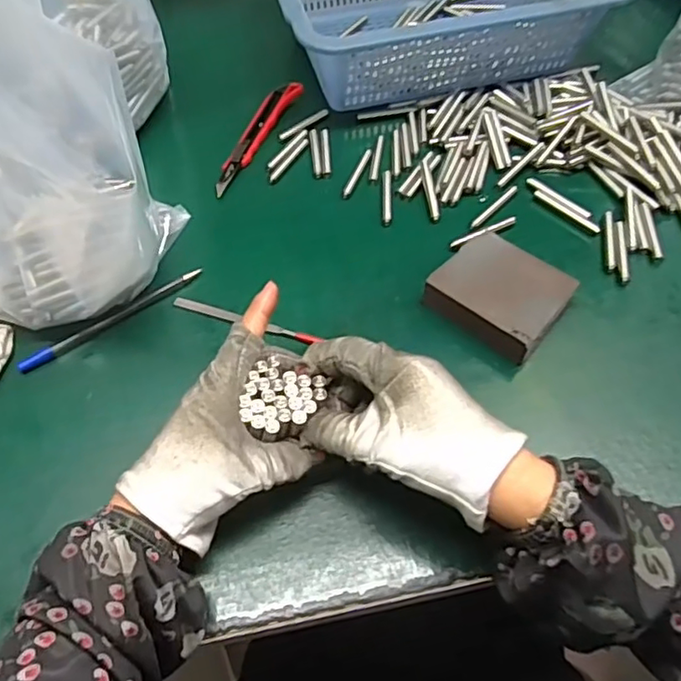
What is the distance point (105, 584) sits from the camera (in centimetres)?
28.1

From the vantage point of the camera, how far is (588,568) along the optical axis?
0.911 ft

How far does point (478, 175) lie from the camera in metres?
0.515

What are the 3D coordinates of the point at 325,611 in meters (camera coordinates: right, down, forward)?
(-0.009, 0.142, 0.335)

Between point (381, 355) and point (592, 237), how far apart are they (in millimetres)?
253

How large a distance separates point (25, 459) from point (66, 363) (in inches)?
2.76

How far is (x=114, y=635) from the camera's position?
0.908 feet

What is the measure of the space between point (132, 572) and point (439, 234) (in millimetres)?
327

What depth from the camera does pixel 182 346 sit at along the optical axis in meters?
0.428

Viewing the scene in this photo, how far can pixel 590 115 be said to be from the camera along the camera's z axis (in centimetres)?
53.0

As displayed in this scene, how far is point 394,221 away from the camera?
0.492 m

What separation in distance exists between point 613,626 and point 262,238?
342 mm

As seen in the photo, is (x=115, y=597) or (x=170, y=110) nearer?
(x=115, y=597)

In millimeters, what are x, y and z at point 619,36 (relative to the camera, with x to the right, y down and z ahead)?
(368, -403, 799)

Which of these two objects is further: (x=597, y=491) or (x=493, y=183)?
(x=493, y=183)

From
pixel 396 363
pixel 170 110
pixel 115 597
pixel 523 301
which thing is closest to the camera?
pixel 115 597

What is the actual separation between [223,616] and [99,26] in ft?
1.526

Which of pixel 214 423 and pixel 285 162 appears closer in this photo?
pixel 214 423

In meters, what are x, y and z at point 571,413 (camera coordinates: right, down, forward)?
(0.146, 0.045, 0.401)

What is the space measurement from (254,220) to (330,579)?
283mm

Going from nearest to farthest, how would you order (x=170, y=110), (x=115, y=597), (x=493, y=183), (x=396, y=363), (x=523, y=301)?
(x=115, y=597), (x=396, y=363), (x=523, y=301), (x=493, y=183), (x=170, y=110)

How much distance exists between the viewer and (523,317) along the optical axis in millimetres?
406

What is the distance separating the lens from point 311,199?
507mm
